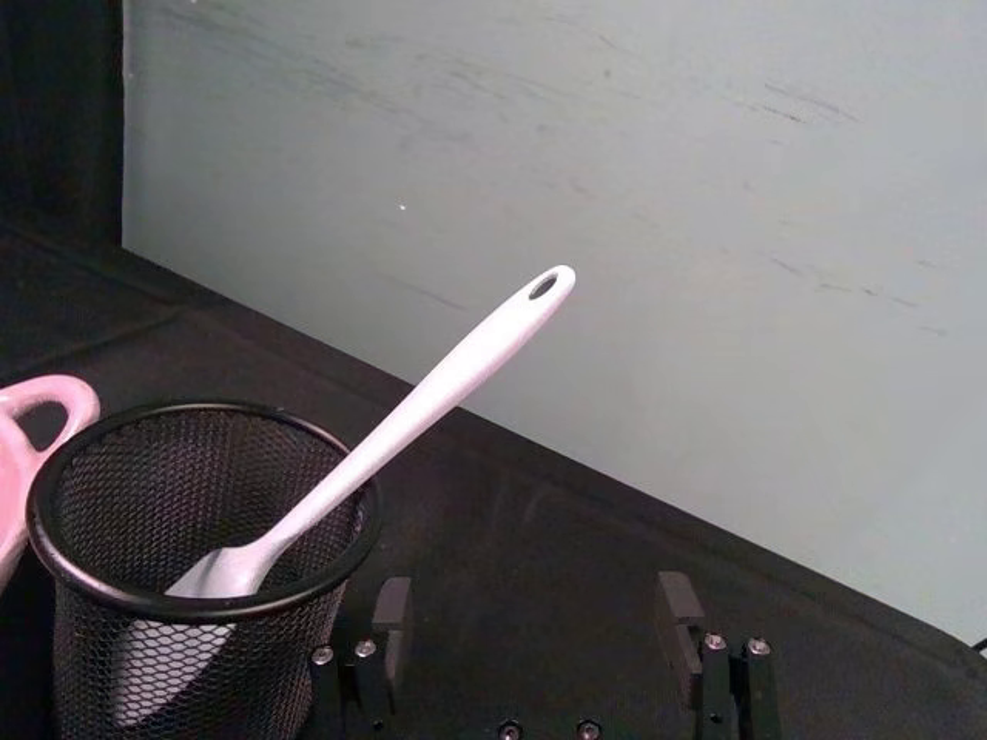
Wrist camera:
Width-wise, the white handle at pixel (x=512, y=324) comes in at 1.2 centimetres.
Measured end to end, the white handle at pixel (x=512, y=324) is approximately 12.8 centimetres.
The white handle at pixel (x=512, y=324) lies at a distance from the spoon at pixel (x=232, y=571) of about 12.0 centimetres.
